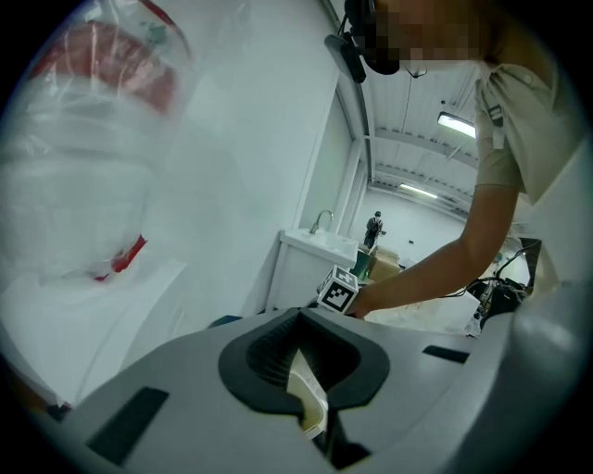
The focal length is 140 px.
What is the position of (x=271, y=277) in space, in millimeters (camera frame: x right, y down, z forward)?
(-186, 323, 1047)

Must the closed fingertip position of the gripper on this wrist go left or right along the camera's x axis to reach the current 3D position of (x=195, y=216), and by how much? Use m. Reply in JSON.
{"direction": "left", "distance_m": 0.380}

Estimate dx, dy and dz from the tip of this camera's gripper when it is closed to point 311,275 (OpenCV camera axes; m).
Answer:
(0.097, 0.210, 0.788)

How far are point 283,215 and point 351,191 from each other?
299.3 cm

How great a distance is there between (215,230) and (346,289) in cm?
54.1

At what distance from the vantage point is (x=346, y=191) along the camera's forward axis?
2.501 meters

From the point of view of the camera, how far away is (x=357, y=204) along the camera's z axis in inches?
145.31

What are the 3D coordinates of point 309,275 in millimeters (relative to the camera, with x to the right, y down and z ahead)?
(87, 266, 907)

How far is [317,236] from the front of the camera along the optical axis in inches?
55.16

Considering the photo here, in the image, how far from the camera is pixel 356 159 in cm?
236.9

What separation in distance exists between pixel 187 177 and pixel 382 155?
4.122 m

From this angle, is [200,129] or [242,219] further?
[242,219]

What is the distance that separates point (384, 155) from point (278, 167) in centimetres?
367.0

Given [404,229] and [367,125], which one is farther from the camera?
[404,229]

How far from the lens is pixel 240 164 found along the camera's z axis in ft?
1.770

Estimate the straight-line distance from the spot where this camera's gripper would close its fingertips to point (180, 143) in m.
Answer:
0.547

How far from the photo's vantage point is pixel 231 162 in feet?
1.640

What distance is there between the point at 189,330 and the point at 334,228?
2.568 m

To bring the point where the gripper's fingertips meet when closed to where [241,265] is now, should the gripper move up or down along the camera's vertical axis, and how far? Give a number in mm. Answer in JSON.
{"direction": "down", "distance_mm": 111}

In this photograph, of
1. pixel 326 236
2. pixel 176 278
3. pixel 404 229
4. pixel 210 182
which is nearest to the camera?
pixel 176 278

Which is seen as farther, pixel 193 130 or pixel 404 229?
pixel 404 229

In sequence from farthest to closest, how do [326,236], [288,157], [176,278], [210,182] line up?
[326,236] → [288,157] → [210,182] → [176,278]

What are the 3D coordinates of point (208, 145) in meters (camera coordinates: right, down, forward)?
(-0.311, -0.320, 0.395)

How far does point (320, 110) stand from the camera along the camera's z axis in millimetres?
860

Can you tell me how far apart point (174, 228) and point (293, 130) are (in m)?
0.799

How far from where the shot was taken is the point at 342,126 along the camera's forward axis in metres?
1.713

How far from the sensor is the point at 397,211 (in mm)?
4240
